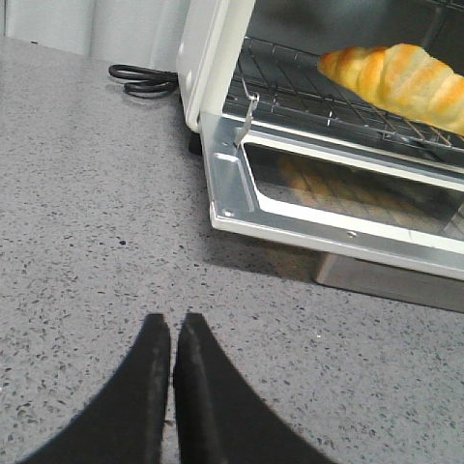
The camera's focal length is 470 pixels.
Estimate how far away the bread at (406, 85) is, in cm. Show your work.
Actual size: about 5.6 cm
Opposite edges: (396, 113), (421, 48)
Size in pixels = sqrt((421 - 396)^2 + (113 - 48)^2) = 70 px
Depth = focal length * actual size / size in pixels = 470 * 5.6 / 70 = 37.6 cm
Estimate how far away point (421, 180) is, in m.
0.391
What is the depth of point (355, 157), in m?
0.393
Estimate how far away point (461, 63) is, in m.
0.524
